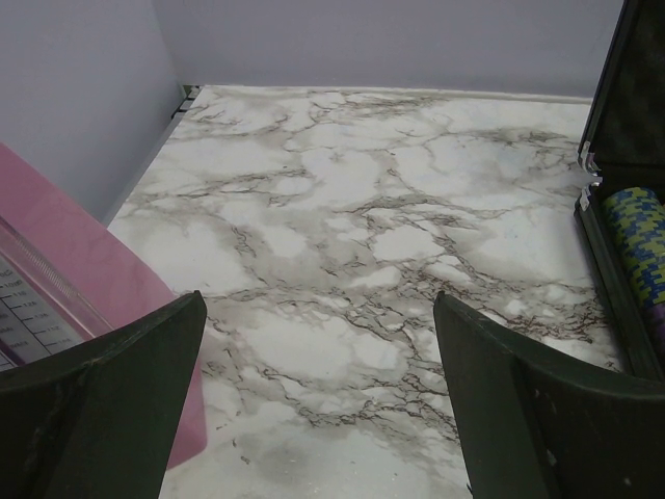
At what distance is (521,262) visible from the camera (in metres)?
0.33

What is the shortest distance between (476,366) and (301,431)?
170mm

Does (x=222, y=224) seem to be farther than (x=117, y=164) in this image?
No

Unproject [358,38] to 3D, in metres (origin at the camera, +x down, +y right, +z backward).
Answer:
(-0.261, 0.029, -0.491)

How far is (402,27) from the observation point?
47.6 cm

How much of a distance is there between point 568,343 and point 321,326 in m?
0.17

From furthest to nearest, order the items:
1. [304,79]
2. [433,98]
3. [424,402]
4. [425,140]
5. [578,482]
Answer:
1. [304,79]
2. [433,98]
3. [425,140]
4. [424,402]
5. [578,482]

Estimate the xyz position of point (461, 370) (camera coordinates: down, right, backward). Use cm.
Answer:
(3.4, 3.7, -12.0)

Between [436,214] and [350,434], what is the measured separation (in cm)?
20.5

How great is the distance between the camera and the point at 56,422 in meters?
0.07

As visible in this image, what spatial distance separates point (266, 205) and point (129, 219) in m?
0.12

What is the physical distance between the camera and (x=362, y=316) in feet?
0.98

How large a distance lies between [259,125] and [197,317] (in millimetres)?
366

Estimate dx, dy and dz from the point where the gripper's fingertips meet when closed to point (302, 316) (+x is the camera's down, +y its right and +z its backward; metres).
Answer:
(0.027, -0.017, -0.151)

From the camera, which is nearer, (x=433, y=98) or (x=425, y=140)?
(x=425, y=140)

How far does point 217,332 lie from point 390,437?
5.45 inches

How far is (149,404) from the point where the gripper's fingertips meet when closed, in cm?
6.4

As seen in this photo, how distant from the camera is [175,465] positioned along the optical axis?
0.23 metres

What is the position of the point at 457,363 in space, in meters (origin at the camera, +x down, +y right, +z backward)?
(0.033, 0.037, -0.123)

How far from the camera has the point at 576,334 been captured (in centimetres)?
28.6

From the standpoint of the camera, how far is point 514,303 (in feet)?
1.00

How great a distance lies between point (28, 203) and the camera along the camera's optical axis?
0.15 m

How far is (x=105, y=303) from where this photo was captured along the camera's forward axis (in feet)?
0.60

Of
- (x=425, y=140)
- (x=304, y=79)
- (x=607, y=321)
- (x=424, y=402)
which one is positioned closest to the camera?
(x=424, y=402)

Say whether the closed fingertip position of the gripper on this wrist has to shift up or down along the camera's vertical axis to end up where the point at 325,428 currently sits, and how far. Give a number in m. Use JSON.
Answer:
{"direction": "down", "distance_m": 0.088}

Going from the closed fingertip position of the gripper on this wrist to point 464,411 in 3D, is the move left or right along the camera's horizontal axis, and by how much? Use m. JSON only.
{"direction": "right", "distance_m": 0.044}

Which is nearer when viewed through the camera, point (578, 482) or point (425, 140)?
point (578, 482)
